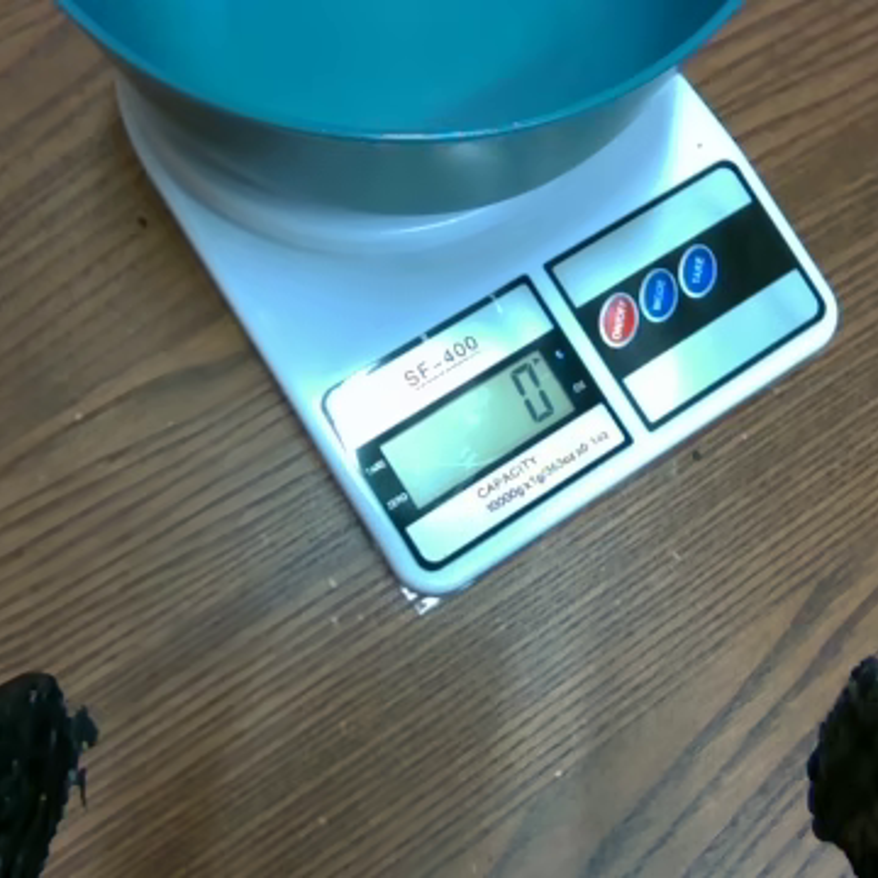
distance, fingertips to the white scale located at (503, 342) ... 13.7cm
